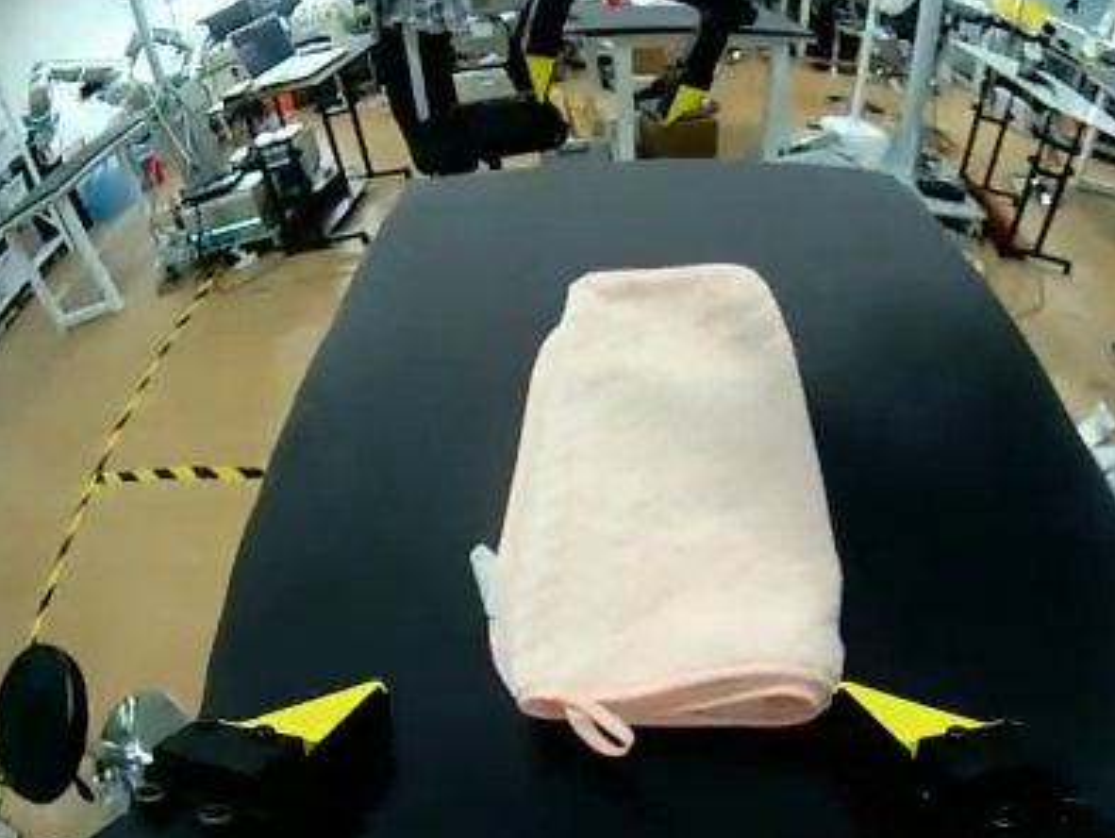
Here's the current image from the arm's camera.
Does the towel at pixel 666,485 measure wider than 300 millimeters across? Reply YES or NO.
NO

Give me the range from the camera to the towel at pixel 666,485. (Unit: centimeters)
roughly 34.2 centimeters

